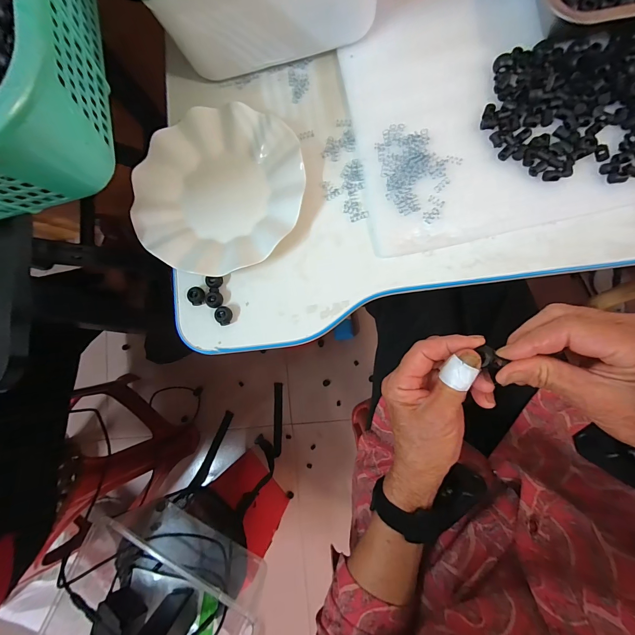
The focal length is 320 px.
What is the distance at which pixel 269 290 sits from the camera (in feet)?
1.096

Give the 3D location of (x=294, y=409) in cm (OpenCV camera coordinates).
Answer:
(-7.1, 28.1, 96.2)

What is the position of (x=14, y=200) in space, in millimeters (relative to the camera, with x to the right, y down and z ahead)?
(-221, -86, 231)

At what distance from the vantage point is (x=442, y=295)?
18.32 inches

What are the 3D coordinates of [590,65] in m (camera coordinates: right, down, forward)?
(0.256, -0.237, 0.296)

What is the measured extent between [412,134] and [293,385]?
78.1 cm

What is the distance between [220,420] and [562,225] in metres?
0.960

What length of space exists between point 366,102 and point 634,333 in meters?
0.313

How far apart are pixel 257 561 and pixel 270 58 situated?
0.794 m

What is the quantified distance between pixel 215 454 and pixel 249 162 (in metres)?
0.885

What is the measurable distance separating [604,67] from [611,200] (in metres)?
0.123

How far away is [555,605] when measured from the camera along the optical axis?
23.4 cm

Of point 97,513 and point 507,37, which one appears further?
point 97,513

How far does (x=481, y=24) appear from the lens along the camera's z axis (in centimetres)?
32.9

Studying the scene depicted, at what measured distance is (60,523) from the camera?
1.909 feet

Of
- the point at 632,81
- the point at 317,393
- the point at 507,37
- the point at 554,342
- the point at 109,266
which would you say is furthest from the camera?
the point at 317,393

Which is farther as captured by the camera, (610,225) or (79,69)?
(610,225)

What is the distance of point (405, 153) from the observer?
319mm

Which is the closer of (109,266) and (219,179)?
(219,179)

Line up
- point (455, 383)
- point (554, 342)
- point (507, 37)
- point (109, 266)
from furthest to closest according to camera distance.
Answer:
point (109, 266)
point (507, 37)
point (455, 383)
point (554, 342)

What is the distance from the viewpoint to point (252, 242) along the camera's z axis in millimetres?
331

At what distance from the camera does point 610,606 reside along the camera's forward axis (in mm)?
219

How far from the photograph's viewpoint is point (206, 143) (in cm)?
35.1
